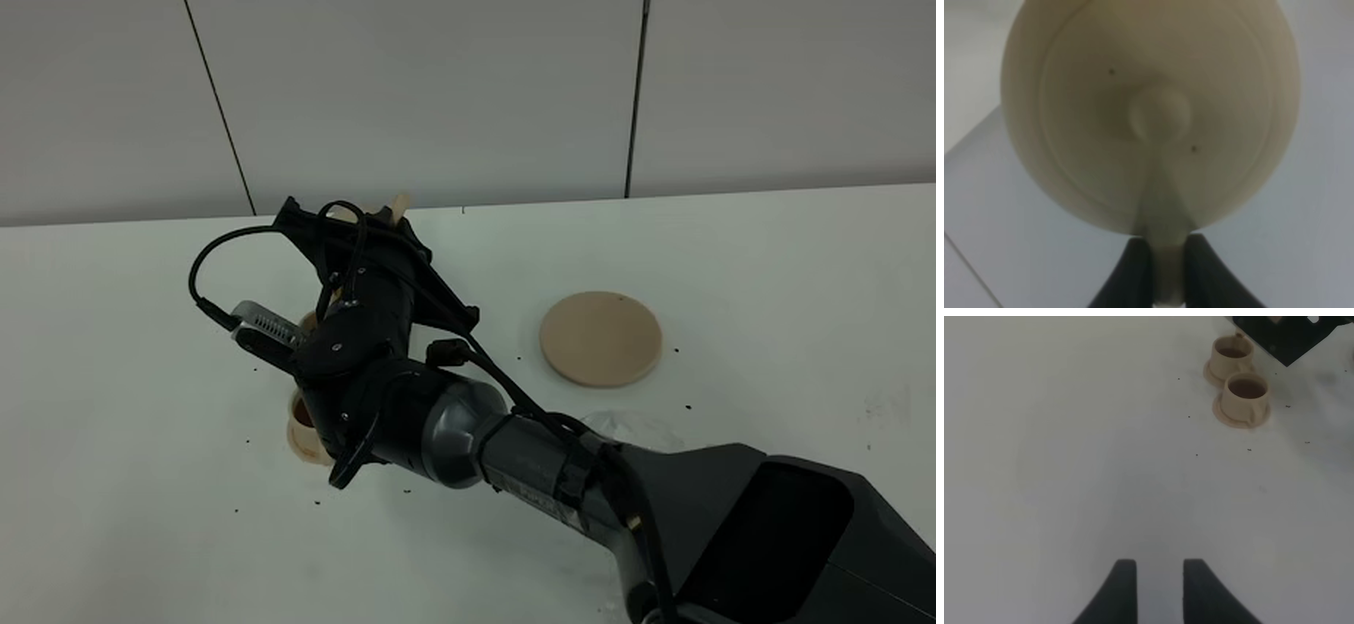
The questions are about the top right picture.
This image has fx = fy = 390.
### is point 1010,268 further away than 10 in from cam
Yes.

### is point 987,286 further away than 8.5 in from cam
Yes.

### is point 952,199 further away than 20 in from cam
No.

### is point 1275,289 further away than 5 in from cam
Yes.

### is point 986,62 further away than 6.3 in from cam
Yes.

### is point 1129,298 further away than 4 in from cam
No.

